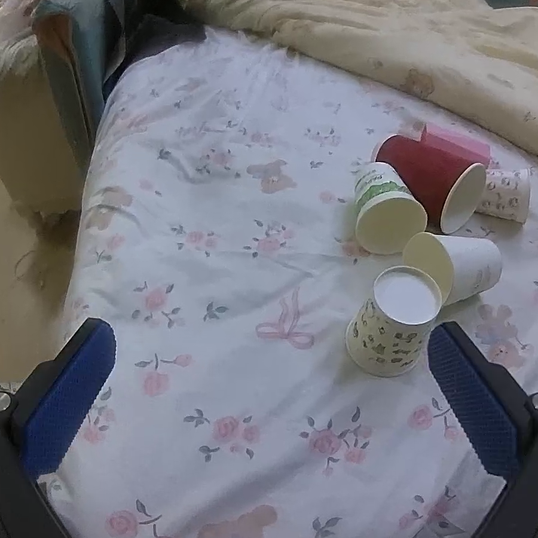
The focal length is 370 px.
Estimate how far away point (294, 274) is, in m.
0.341
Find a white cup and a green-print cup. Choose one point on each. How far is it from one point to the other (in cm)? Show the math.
White cup: at (386, 336), depth ≈ 24.4 cm
Green-print cup: at (389, 213), depth ≈ 33.5 cm
Difference across the image ≈ 9.4 cm
Depth difference = 33.5 - 24.4 = 9.1 cm
Straight-line distance = √(difference across the image² + depth difference²) = √(9.4² + 9.1²) = 13.1 cm
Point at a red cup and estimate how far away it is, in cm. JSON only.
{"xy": [446, 177], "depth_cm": 34.9}
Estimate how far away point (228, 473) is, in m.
0.200
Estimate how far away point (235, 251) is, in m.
0.360
